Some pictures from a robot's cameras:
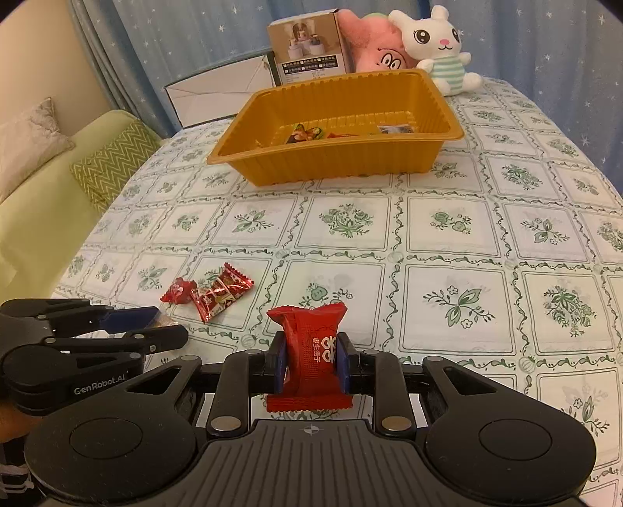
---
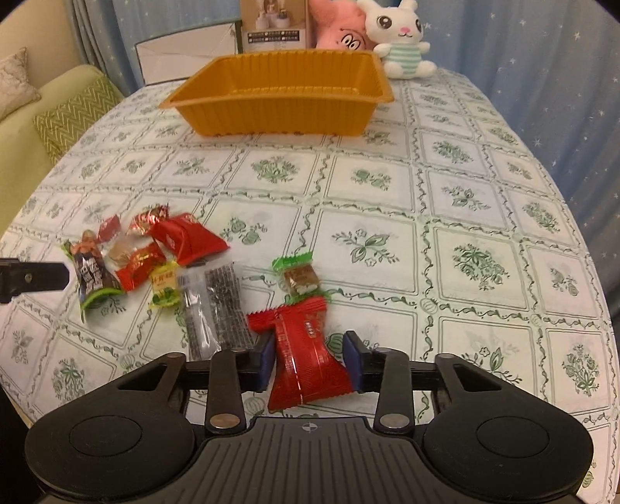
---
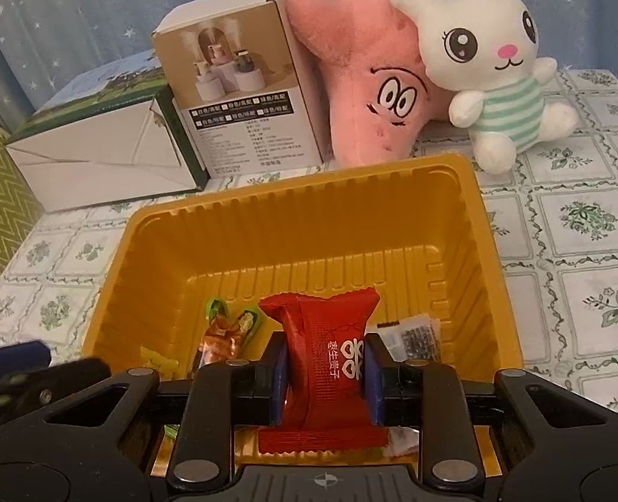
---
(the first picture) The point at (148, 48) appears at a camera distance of 85 centimeters.
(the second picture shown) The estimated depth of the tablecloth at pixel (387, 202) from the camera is 25 centimeters.
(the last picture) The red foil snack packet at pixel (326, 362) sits 13 centimeters from the camera.
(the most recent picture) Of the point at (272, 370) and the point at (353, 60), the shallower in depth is the point at (272, 370).
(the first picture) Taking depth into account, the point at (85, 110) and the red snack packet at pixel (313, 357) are 178 centimeters apart.
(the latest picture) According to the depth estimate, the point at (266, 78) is 39 centimeters from the camera.
